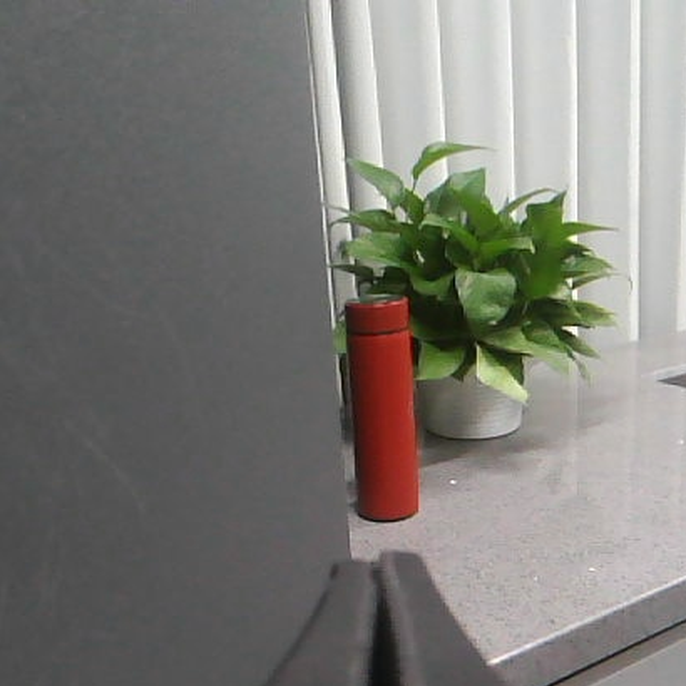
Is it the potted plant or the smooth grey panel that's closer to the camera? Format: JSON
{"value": "smooth grey panel"}
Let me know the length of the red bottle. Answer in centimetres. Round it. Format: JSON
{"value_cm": 23}
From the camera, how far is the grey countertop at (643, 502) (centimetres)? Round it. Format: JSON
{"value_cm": 83}
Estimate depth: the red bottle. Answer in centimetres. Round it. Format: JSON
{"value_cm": 79}
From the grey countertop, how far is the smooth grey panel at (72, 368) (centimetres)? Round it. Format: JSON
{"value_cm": 68}
